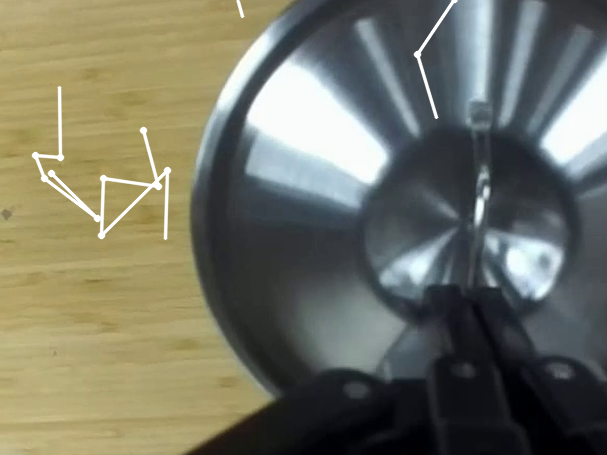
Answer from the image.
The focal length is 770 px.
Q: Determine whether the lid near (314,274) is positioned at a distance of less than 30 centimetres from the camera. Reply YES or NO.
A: YES
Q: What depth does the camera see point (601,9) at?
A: 17.0 centimetres
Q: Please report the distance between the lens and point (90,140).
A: 45.7 centimetres
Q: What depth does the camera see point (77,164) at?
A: 46.4 centimetres
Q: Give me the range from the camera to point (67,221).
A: 48.1 centimetres
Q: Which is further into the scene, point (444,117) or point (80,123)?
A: Point (80,123)
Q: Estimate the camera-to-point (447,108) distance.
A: 17.9 centimetres
